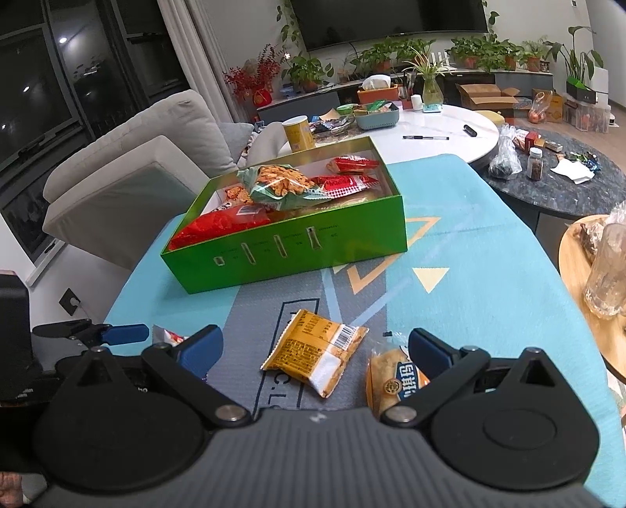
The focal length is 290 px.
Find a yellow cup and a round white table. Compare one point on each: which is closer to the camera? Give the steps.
Yellow cup: pixel (299, 135), depth: about 87.9 cm
Round white table: pixel (430, 133), depth: about 79.3 cm
Compare the depths: 79.3 < 87.9
Closer to the camera: round white table
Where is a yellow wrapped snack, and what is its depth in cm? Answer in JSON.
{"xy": [315, 352], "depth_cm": 22.4}
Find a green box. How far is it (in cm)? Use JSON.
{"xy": [297, 258], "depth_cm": 31.0}
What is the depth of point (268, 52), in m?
1.944
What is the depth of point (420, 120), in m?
0.913
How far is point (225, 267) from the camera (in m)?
0.320
